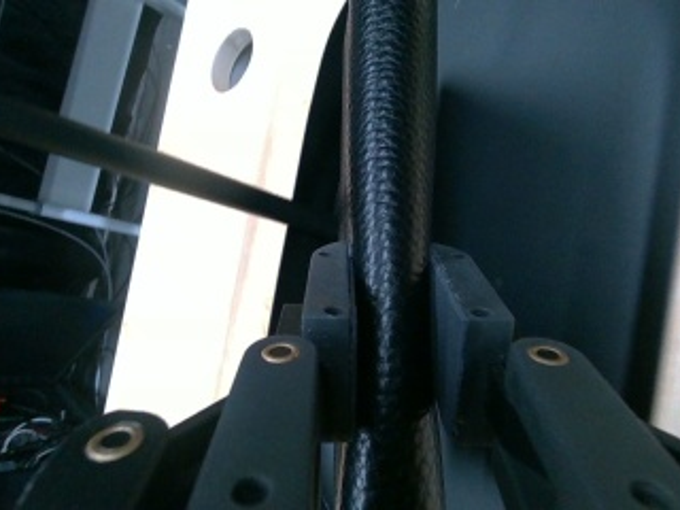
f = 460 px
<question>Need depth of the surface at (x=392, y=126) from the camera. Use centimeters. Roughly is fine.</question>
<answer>It's roughly 10 centimeters from the lens.</answer>
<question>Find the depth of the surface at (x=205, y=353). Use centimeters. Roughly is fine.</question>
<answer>Roughly 31 centimeters from the viewpoint.</answer>
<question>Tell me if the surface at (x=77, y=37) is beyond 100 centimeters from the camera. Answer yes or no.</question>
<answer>Yes.</answer>
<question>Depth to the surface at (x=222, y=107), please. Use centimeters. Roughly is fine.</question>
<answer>I'd estimate 34 centimeters.</answer>
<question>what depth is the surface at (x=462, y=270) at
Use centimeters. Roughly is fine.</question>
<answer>About 9 centimeters.</answer>
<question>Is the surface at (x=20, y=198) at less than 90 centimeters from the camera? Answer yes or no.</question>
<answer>No.</answer>
